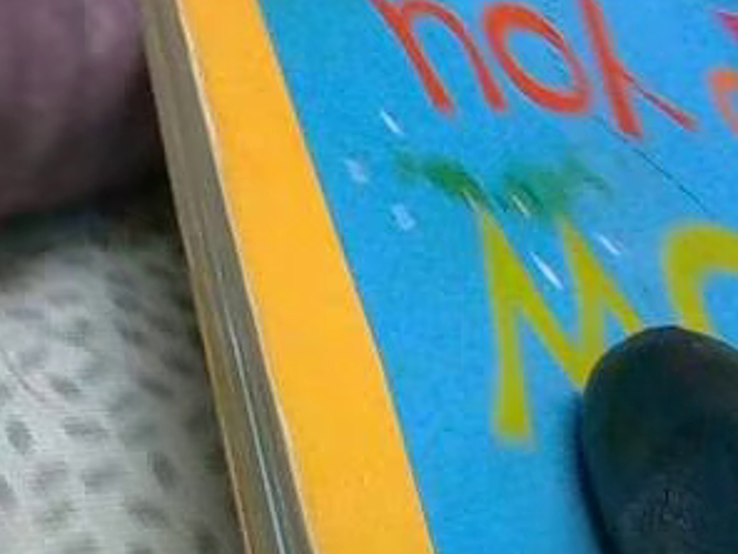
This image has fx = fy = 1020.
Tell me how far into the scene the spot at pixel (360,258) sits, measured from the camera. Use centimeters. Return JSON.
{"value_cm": 10.7}
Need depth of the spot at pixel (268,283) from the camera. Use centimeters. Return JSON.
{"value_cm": 9.9}
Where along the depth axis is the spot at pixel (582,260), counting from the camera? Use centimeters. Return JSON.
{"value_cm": 12.7}
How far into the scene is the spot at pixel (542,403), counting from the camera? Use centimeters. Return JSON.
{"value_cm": 10.9}
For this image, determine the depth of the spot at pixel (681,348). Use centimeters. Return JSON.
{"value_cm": 9.5}
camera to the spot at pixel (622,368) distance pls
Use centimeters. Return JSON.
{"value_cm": 9.7}
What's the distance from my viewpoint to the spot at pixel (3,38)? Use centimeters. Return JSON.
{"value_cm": 10.2}
